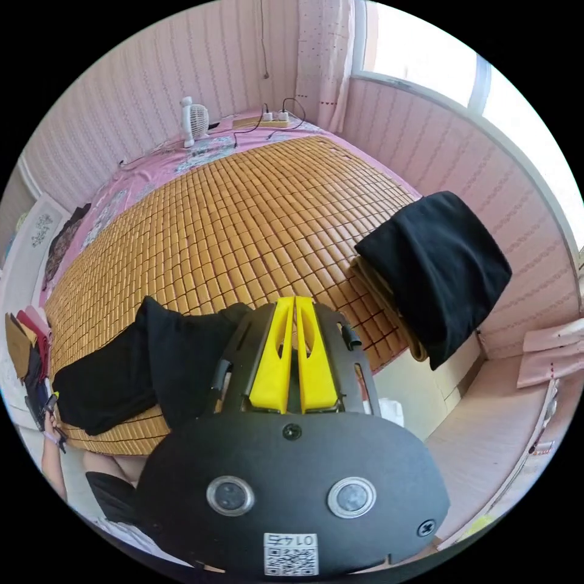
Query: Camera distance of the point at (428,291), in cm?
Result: The point at (428,291) sits about 16.2 cm away.
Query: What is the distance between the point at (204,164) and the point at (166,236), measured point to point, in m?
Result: I'd say 0.354 m.
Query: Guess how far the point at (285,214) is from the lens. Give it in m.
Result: Roughly 0.327 m.
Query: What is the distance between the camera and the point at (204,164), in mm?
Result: About 450 mm.
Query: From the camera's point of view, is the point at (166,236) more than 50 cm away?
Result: No
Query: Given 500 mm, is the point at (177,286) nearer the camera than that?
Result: Yes
